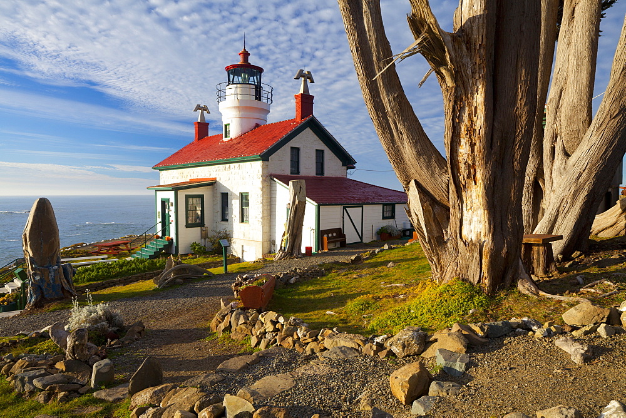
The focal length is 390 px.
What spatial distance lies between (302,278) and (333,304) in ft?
9.41

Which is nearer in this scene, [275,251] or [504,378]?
[504,378]

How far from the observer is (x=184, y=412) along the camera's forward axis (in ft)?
12.8

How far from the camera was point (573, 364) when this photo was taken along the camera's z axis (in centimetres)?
403

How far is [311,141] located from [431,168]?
48.8 ft

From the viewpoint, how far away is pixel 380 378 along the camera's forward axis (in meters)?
4.34

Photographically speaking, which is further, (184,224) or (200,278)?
(184,224)

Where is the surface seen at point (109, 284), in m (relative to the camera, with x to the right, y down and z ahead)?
(-7.10, 2.63, 13.74)

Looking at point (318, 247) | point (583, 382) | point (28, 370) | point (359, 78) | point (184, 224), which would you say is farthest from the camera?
point (184, 224)

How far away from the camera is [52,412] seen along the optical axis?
453 cm

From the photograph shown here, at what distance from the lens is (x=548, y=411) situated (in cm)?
317

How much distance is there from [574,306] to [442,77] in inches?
154

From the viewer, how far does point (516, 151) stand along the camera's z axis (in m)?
6.37

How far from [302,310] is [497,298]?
363cm

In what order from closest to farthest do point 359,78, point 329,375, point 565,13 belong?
point 329,375
point 359,78
point 565,13

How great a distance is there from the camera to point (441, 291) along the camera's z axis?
6512mm

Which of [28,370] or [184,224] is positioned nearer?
[28,370]

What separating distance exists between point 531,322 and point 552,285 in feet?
7.33

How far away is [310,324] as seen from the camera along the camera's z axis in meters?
6.77

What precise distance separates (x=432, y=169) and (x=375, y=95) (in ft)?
5.31

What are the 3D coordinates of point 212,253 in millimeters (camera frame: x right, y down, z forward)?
(-5369, 2392, 21062)

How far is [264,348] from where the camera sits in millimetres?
6039

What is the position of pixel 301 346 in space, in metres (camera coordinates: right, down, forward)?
(-0.17, 1.99, 5.70)
